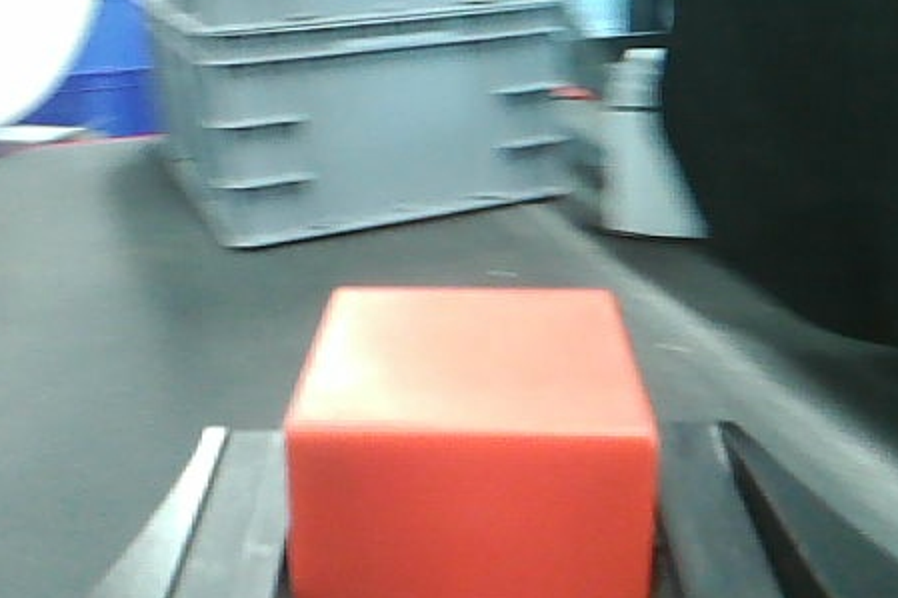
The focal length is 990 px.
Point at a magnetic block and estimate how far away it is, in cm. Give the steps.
Pixel: (471, 499)
Edges: (289, 509), (657, 509)
Size in pixels = 657 − 289 = 368 px
Real size ≈ 3.2 cm
Depth = focal length × real size ÷ size in pixels = 990 × 3.2 ÷ 368 = 8.6 cm
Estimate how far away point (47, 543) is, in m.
0.573
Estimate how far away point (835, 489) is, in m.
0.590
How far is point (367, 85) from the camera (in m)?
1.013
